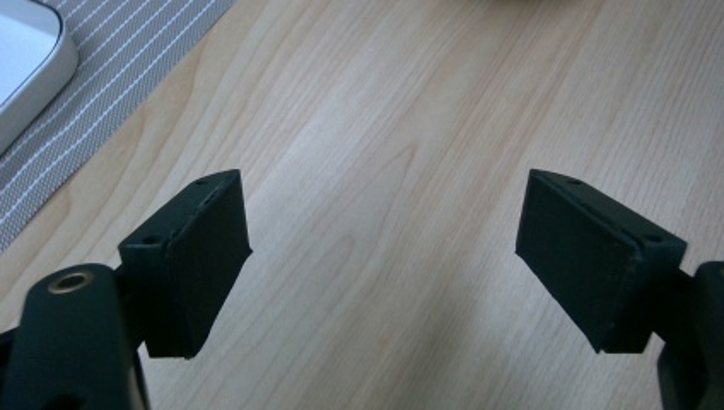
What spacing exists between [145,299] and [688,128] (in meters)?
0.205

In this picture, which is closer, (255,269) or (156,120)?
(255,269)

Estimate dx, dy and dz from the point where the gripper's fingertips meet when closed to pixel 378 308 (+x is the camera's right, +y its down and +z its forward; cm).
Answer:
(0.1, 4.4, 3.5)

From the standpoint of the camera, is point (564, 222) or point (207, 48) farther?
point (207, 48)

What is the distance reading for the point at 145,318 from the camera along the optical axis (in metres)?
0.069

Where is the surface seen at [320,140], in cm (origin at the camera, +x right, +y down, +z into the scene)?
(-1.9, -3.0, 17.1)

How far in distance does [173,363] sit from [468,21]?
0.674ft

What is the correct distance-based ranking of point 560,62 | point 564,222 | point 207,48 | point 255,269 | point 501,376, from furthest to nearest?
point 207,48 → point 560,62 → point 255,269 → point 501,376 → point 564,222

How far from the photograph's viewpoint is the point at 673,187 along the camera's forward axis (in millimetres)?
148

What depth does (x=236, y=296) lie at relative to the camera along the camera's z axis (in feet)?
0.492

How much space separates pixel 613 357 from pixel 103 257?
0.207 metres

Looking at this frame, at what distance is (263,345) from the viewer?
0.467 ft

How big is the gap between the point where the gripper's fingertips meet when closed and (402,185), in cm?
5.4

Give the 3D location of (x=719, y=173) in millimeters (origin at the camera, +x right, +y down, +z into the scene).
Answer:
(144, -13, 148)

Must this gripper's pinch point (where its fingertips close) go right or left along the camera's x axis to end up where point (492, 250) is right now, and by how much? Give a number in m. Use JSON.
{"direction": "right", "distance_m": 0.047}

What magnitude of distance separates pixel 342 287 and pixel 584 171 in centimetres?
11.2

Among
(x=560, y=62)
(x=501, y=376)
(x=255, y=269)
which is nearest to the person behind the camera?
(x=501, y=376)

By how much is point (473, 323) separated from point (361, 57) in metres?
0.135

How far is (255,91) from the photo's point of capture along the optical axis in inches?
7.27

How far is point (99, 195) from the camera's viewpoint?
17.3cm

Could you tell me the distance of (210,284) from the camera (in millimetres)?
80

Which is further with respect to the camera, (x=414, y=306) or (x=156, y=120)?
(x=156, y=120)

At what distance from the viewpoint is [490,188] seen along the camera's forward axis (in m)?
0.156

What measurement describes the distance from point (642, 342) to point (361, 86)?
0.485 feet

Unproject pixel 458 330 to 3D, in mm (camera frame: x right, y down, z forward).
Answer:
(36, 47, 137)

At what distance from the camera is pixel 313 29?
196mm

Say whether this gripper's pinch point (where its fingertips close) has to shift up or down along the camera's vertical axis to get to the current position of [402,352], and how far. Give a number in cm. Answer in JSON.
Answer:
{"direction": "down", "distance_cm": 5.9}
